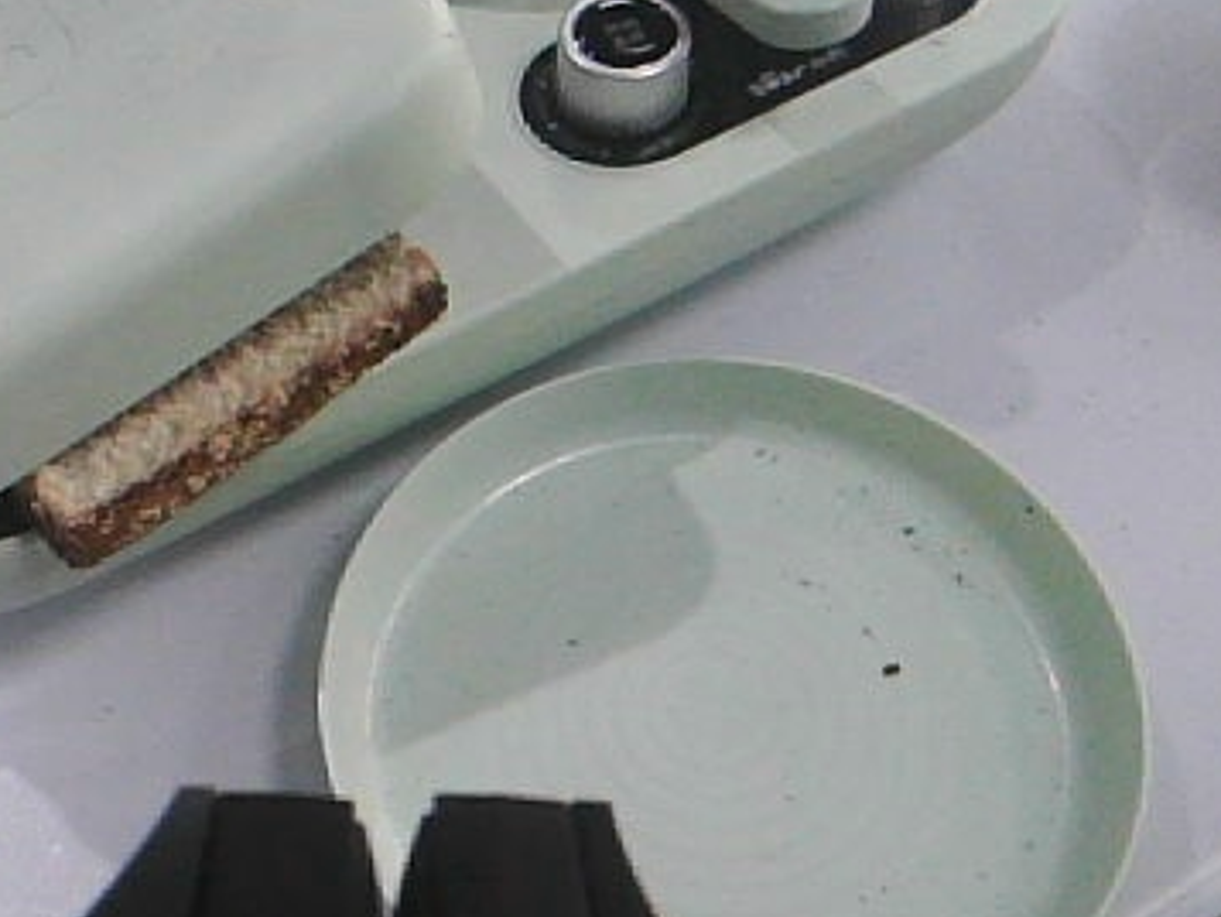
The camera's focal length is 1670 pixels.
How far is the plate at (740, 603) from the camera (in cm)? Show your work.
Real span ~ 18.4 cm
Edges: (383, 503), (1114, 891)
Span in the image = sqrt((1114 - 383)**2 + (891 - 503)**2) = 828 px
Depth = focal length * real span / span in the image = 1670 * 18.4 / 828 = 37.1 cm
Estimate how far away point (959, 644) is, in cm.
40.2
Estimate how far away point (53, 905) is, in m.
0.39
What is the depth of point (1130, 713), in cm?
37.5
